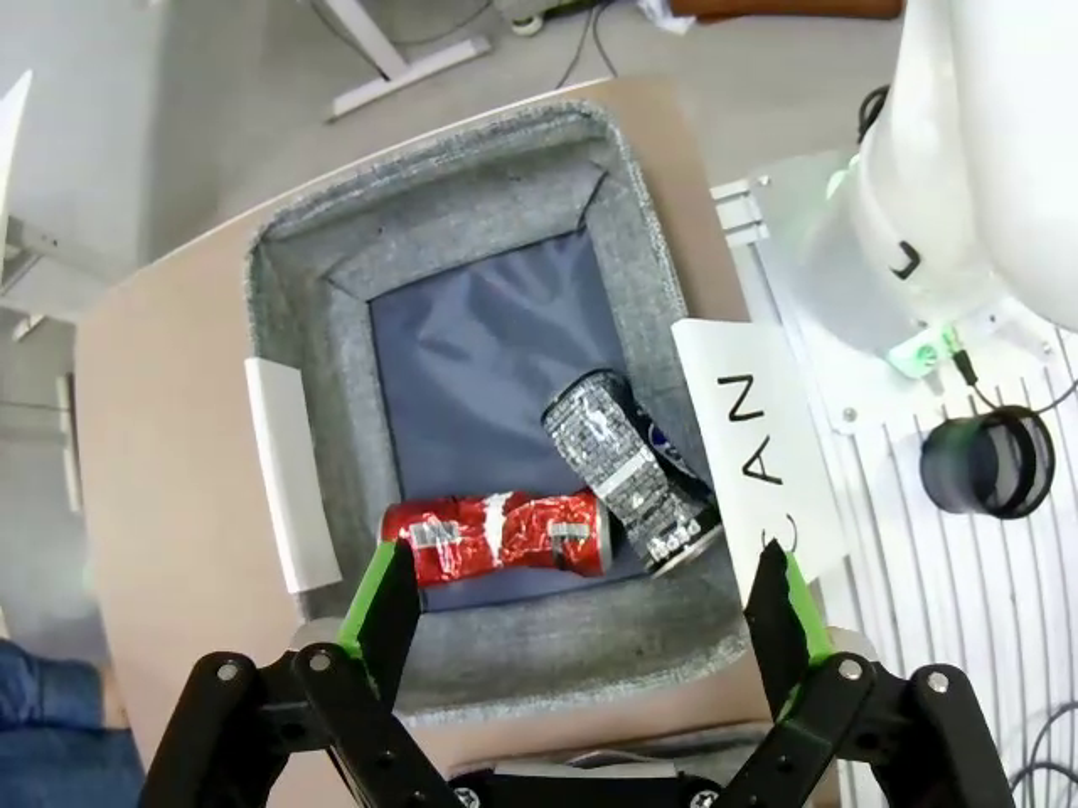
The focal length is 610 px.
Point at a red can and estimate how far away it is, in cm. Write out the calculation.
Location: (462, 537)
Edges: (493, 496), (497, 568)
Size in the image = √((497 − 493)² + (568 − 496)²) = 72 px
True size ≈ 3.9 cm
Distance from the camera = focal length × true size / size in the image = 610 × 3.9 / 72 = 33.0 cm
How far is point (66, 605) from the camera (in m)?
1.38
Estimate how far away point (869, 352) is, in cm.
44.7
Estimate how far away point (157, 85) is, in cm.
177.4
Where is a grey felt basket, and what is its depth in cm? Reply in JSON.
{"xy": [514, 177], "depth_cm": 34.5}
